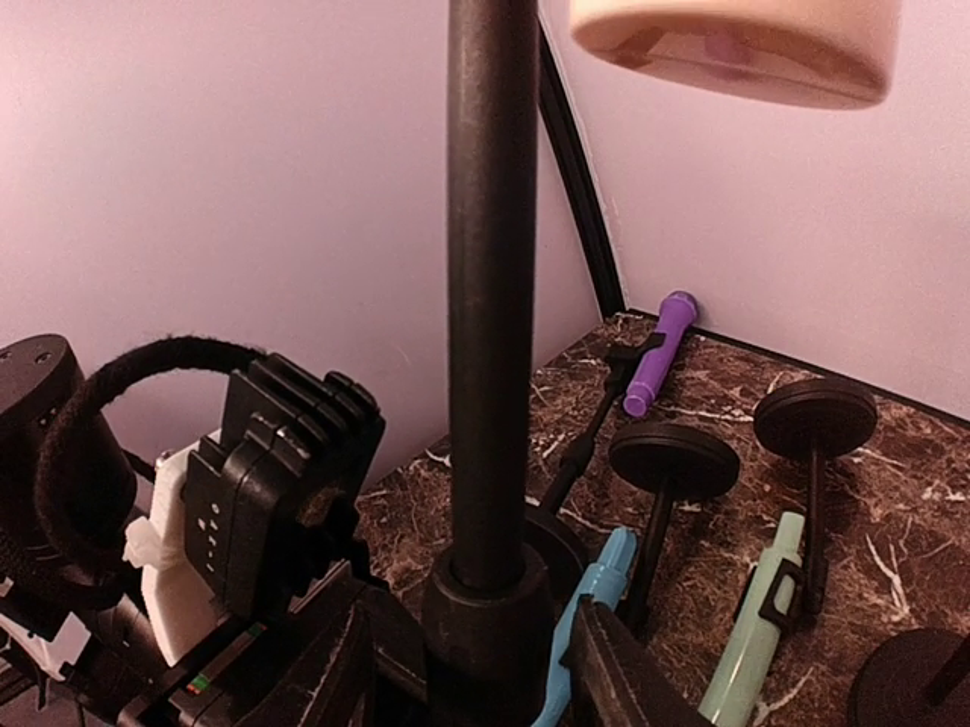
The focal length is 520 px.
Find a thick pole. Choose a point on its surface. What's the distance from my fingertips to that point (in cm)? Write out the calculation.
Where the fingertips would meet: pixel (473, 628), depth ≈ 9.4 cm
Thick pole: pixel (493, 52), depth ≈ 5.5 cm
Forward = object depth − fingertip depth = 5.5 − 9.4 = -3.9 cm
Right of the fingertips ≈ 0.2 cm
Down from the fingertips ≈ -8.9 cm
Total distance = √(forward² + right² + down²) = √((-3.9)² + 0.2² + (-8.9)²) = 9.7 cm
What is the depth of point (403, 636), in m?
0.133
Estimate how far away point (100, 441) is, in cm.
13.0
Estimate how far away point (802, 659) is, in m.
0.270
